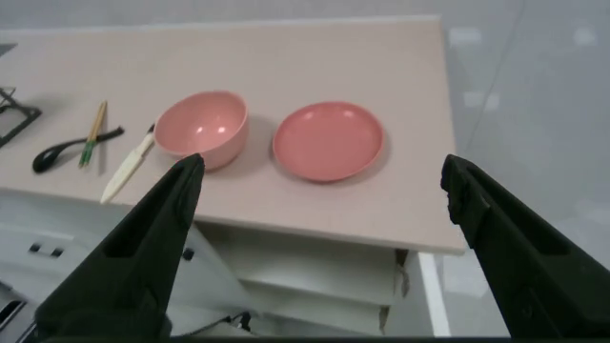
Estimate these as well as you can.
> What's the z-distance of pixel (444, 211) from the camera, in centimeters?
38.8 centimeters from the camera.
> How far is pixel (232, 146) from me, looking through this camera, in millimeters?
Roughly 449 millimeters.
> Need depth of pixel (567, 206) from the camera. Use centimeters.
Close to 114.8 centimeters.
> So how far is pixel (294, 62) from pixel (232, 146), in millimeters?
It's about 306 millimeters.
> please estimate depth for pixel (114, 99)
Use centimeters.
Its depth is about 68.8 centimeters.
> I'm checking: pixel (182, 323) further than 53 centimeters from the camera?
Yes
